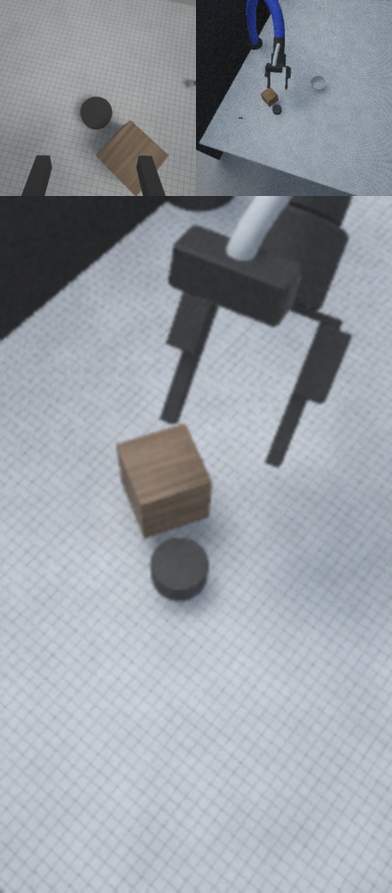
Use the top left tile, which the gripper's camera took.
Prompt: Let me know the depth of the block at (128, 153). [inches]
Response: 8 inches.

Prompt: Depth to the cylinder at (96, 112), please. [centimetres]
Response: 24 centimetres.

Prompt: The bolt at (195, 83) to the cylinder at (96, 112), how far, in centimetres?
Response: 17 centimetres.

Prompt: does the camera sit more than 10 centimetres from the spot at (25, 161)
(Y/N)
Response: Y.

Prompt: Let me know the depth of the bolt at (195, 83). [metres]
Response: 0.27 metres.

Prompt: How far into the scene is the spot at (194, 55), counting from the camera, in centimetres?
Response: 30 centimetres.

